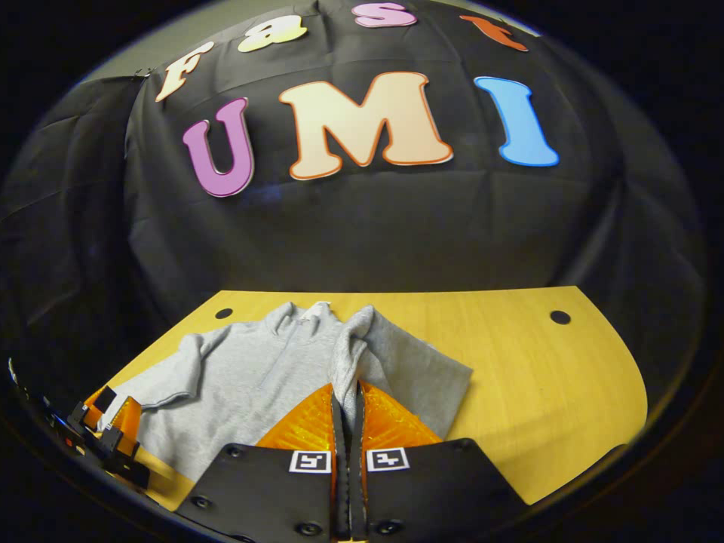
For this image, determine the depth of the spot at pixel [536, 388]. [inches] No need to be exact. 11 in
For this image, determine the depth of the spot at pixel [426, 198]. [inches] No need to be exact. 20 in
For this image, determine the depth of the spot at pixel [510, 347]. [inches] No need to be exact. 15 in
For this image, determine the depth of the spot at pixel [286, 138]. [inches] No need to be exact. 19 in
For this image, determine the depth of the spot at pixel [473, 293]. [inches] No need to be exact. 24 in
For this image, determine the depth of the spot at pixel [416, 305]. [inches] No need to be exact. 23 in
